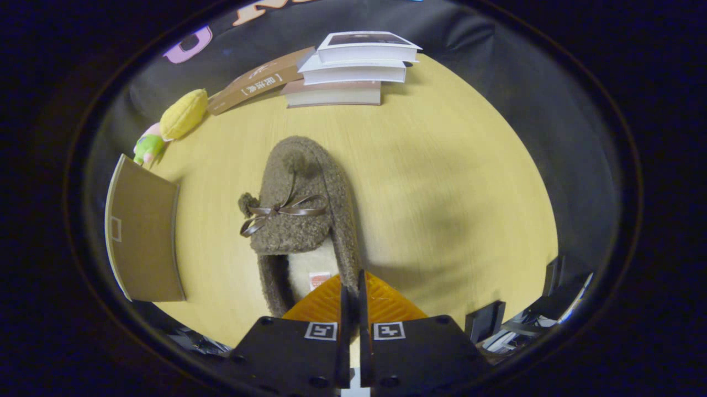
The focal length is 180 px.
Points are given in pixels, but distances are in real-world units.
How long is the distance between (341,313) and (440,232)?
148 mm

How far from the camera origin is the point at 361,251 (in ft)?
0.61

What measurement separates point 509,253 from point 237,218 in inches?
14.63

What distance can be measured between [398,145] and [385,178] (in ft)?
0.21

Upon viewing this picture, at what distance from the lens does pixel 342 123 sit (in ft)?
0.82

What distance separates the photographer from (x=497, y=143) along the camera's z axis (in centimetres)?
22.7

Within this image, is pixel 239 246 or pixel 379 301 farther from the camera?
pixel 239 246

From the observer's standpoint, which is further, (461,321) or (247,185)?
(247,185)

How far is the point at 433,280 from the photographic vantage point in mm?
169

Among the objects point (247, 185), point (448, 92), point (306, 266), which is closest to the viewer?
point (306, 266)

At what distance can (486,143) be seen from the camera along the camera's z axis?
0.23 m

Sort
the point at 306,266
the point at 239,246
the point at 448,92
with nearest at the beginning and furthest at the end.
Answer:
the point at 306,266 → the point at 239,246 → the point at 448,92

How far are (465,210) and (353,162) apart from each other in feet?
0.51

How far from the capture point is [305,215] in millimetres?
134

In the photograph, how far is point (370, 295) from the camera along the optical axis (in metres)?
0.10

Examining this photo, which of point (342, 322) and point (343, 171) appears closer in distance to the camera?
point (342, 322)

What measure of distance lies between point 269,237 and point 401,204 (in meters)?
0.14

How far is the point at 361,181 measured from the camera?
214mm

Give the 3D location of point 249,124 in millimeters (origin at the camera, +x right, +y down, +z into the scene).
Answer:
(-211, -180, 272)

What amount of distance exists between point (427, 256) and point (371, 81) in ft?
1.02

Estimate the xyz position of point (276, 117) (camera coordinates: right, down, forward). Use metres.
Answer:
(-0.150, -0.186, 0.270)

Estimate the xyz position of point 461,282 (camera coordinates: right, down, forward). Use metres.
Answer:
(0.117, 0.100, 0.165)

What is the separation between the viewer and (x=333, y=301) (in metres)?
0.10
